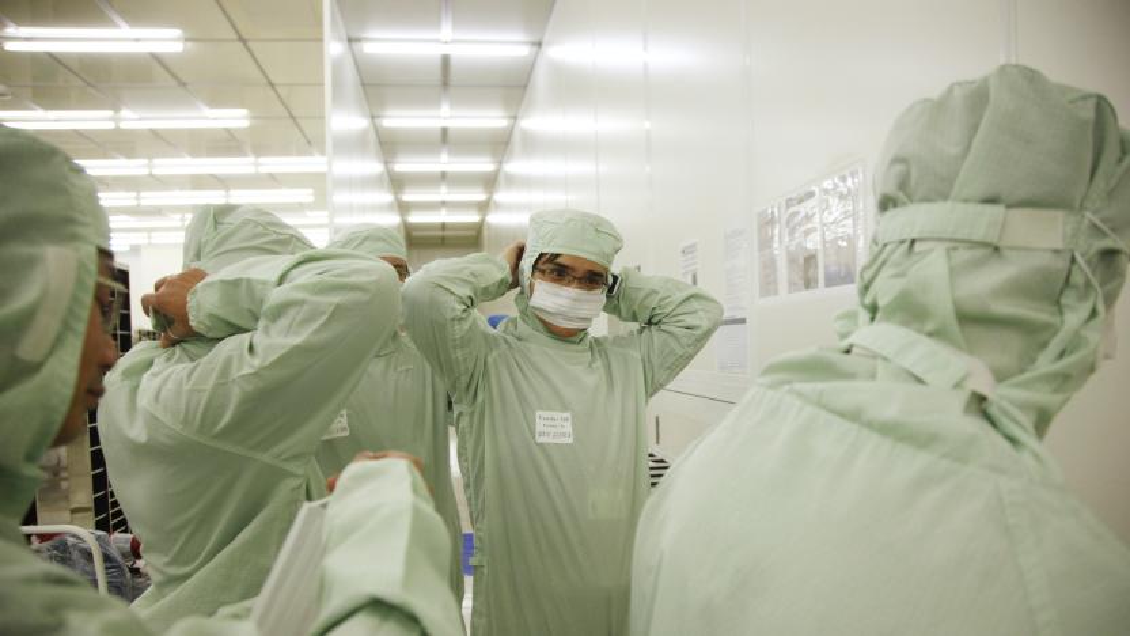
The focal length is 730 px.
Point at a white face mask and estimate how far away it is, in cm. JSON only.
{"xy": [567, 305], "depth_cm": 133.5}
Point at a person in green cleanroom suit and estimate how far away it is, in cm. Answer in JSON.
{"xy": [397, 402], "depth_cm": 157.6}
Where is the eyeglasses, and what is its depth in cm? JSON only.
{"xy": [573, 280], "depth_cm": 136.0}
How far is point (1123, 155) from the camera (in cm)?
63.2
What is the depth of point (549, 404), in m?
1.304
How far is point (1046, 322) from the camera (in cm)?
61.5
